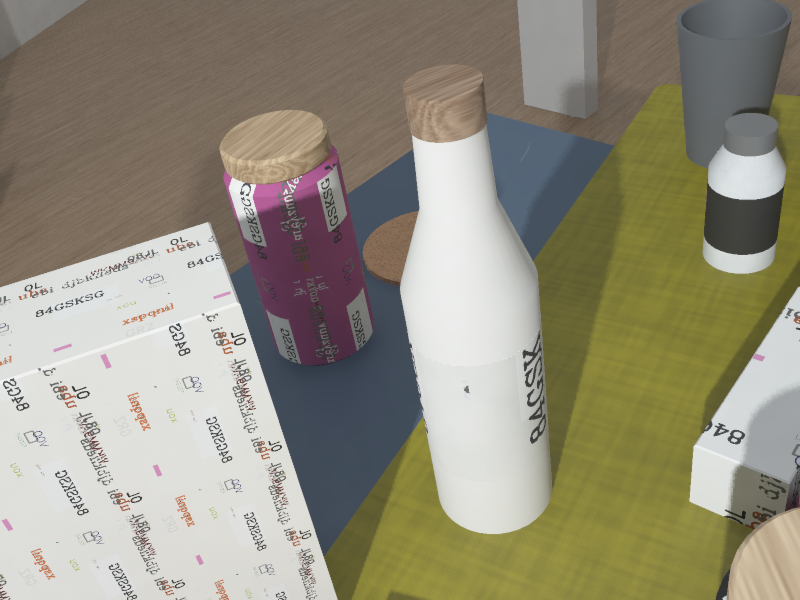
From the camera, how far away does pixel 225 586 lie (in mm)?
387

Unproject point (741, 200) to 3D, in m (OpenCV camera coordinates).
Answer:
(0.208, -0.060, 0.550)

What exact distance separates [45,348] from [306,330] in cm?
25.1

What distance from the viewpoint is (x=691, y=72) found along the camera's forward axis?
2.108 ft

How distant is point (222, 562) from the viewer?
37.8cm

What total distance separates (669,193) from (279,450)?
1.378 ft

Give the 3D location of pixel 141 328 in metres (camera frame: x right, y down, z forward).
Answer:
(-0.088, 0.010, 0.307)

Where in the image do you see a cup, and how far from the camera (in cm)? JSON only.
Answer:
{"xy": [727, 66], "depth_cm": 62.1}

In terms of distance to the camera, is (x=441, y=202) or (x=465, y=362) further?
(x=465, y=362)

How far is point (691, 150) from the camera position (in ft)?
2.26

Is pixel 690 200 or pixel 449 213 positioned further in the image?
pixel 690 200

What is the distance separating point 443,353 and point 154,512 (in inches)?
5.21

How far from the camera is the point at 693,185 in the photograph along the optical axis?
670 millimetres

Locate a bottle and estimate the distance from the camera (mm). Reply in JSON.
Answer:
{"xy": [744, 196], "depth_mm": 548}

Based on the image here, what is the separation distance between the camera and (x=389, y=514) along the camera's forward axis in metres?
0.47

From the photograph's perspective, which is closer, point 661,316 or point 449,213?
point 449,213

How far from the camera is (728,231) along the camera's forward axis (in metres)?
0.57

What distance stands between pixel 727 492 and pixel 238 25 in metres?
3.04

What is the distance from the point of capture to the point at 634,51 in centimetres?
255.6
